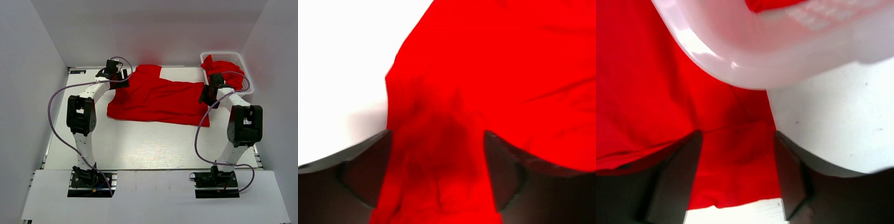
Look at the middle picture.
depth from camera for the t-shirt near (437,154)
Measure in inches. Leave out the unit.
9.0
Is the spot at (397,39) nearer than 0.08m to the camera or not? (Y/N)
N
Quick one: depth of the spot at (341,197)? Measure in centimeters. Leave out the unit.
7.9
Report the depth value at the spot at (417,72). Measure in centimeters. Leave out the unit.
20.5
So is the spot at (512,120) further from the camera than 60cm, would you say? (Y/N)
N
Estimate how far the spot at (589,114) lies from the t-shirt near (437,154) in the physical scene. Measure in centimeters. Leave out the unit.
21.8
